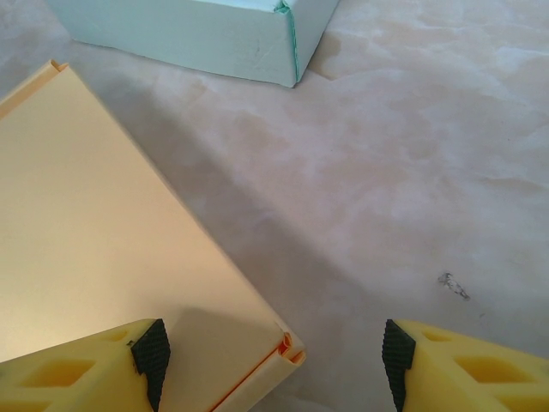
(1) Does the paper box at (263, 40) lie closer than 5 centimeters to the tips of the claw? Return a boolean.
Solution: false
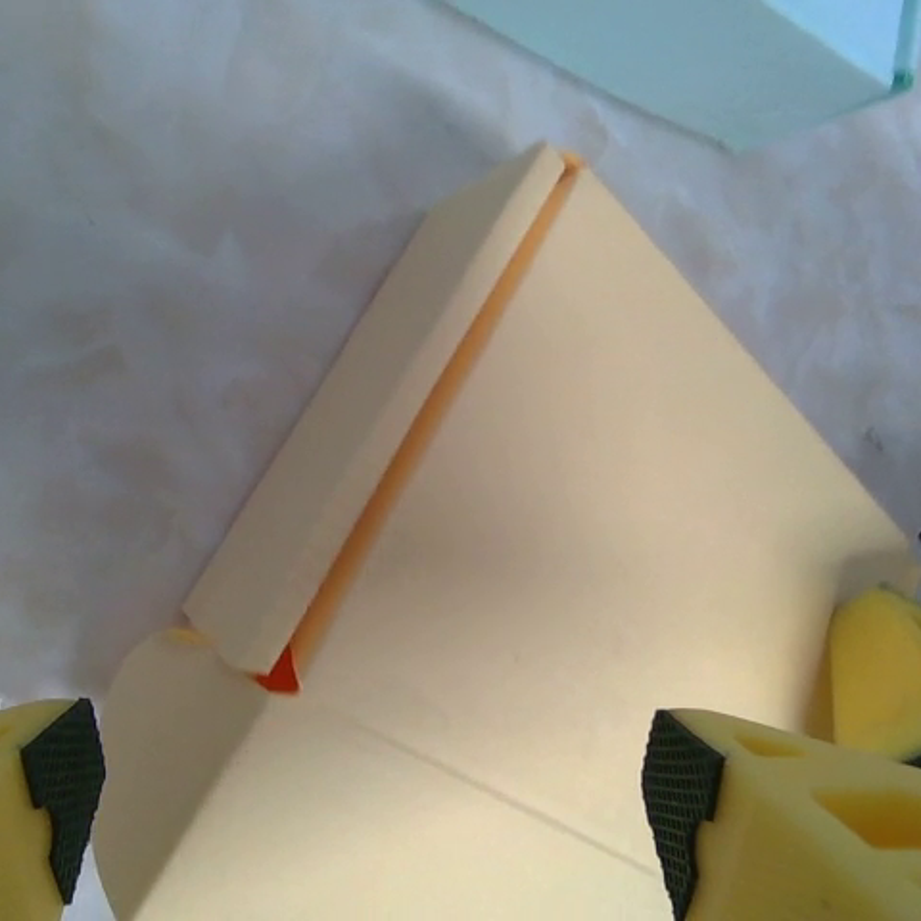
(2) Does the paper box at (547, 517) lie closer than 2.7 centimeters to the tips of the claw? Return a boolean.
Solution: false
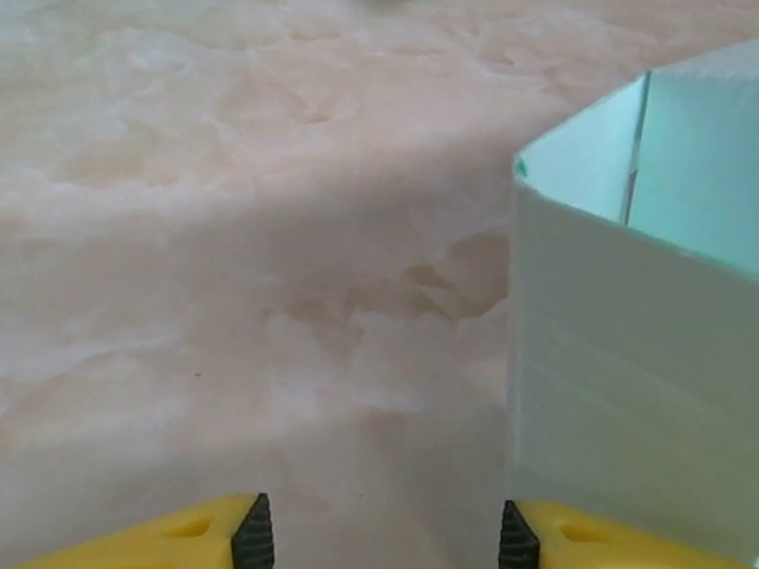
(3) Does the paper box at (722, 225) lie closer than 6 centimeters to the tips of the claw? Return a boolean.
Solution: false
